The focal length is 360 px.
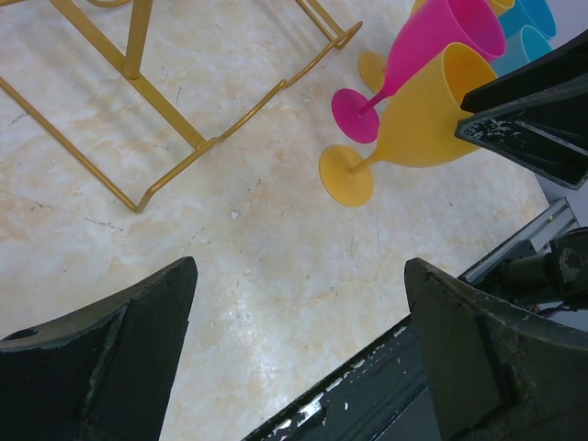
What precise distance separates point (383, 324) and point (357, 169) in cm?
16.7

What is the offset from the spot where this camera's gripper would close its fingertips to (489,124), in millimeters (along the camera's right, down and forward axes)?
(120, -80, 76)

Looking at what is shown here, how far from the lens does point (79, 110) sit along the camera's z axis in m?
0.28

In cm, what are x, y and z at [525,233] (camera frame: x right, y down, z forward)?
(36.4, 2.0, 57.0)

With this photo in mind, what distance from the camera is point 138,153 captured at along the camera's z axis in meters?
0.29

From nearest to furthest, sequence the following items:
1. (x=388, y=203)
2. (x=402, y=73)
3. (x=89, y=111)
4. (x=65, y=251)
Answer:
(x=65, y=251), (x=89, y=111), (x=402, y=73), (x=388, y=203)

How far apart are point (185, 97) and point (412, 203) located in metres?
0.29

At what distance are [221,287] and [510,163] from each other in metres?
0.56

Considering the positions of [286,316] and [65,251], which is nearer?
[65,251]

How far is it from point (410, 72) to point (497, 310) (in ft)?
0.99

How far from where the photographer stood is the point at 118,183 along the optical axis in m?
0.28

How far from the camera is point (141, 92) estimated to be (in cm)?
25.7

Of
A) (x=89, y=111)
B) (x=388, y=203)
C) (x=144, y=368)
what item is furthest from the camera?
(x=388, y=203)

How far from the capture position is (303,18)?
1.463 feet

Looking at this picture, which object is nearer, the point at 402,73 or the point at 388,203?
the point at 402,73

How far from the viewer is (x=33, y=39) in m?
0.27

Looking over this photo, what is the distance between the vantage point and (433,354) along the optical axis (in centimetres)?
11.8

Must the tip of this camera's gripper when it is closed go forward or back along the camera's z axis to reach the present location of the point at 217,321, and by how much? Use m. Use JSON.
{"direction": "forward", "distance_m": 0.134}

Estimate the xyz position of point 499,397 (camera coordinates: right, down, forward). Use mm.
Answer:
(44, 39, 78)

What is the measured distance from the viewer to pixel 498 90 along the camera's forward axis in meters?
0.24

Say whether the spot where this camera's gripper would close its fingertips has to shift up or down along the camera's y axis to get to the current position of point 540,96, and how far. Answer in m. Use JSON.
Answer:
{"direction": "up", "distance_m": 0.089}

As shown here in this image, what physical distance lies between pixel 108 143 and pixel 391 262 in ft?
0.98

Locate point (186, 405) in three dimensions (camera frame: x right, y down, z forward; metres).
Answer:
(-0.080, 0.132, 0.254)

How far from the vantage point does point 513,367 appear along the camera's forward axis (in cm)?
7.3

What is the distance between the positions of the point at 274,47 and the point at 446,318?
1.251 ft

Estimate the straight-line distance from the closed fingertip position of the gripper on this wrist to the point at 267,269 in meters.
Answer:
0.17

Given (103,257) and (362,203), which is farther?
(362,203)
